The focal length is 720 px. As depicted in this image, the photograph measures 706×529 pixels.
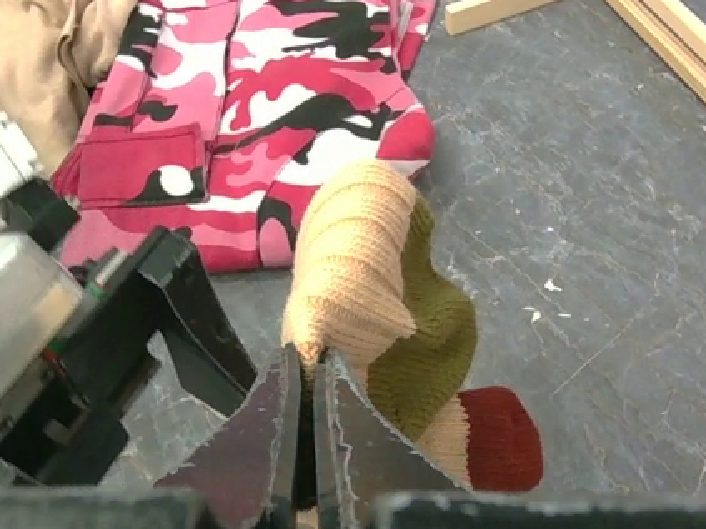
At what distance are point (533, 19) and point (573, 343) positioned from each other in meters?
0.311

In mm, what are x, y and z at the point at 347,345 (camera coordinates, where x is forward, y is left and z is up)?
(149, 1, -17)

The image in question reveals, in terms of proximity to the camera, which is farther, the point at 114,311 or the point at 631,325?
the point at 631,325

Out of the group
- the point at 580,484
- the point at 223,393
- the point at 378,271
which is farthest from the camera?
the point at 580,484

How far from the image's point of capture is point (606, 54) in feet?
1.932

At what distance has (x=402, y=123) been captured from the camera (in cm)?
48.8

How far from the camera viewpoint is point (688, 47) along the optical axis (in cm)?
55.3

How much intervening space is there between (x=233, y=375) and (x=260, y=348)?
0.625 ft

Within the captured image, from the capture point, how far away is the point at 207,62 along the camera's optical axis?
58.1 centimetres

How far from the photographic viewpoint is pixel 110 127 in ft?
1.790

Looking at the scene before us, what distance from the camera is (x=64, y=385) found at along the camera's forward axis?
0.240 meters

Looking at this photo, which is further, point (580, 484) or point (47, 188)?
point (580, 484)

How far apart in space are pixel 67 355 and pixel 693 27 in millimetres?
495

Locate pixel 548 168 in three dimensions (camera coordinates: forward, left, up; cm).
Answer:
(52.7, -14.0, 6.9)

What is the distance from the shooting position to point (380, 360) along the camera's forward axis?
0.165m

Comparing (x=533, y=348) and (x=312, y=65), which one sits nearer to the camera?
(x=533, y=348)

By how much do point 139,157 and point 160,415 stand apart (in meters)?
0.195

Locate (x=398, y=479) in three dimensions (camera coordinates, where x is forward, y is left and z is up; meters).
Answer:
(0.081, -0.005, -0.024)

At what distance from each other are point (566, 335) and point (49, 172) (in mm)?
408

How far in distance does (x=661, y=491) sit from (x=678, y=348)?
9.0 centimetres

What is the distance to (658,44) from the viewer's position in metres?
0.573

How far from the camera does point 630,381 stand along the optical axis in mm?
429

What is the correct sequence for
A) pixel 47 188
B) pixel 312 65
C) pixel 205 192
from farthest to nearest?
pixel 312 65
pixel 205 192
pixel 47 188
